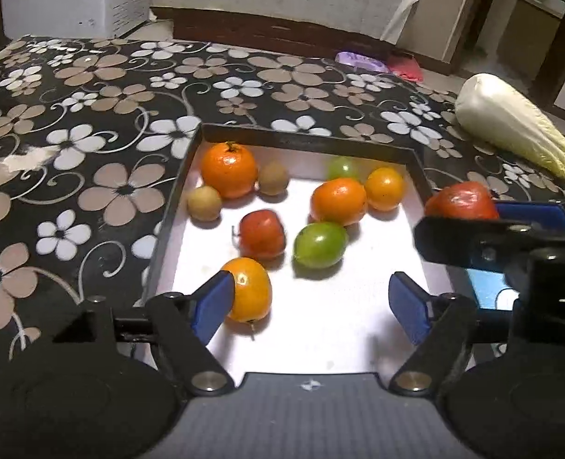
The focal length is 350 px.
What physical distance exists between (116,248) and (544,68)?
3099 mm

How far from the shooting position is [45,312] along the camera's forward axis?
0.567 feet

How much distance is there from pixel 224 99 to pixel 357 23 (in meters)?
1.470

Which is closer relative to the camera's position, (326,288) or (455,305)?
(455,305)

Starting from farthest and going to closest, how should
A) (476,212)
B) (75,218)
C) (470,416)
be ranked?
1. (75,218)
2. (476,212)
3. (470,416)

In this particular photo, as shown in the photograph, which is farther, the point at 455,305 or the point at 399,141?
the point at 399,141

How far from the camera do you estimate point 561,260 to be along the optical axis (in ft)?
0.204

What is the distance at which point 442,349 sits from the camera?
7.1 centimetres

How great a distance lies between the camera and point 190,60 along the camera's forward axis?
16.47 inches

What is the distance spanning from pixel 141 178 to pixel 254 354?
0.542ft

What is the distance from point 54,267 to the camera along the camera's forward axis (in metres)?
0.194

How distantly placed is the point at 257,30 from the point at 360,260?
1.677 m

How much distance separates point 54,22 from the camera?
4.231 feet

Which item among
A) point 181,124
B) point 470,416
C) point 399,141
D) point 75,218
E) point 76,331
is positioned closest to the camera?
point 470,416

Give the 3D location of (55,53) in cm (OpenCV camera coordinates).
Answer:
(-36.5, -26.0, 40.1)

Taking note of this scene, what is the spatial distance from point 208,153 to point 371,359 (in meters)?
0.175

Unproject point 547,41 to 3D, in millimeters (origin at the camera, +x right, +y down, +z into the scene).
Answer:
(2260, -1576, 1972)

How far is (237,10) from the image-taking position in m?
1.472

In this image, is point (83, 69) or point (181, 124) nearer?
point (181, 124)

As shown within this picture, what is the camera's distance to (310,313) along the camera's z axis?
203 millimetres

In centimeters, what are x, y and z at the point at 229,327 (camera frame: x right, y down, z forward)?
(-3.1, 5.6, 19.0)

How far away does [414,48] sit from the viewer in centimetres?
186.4

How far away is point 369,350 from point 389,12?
1707 mm
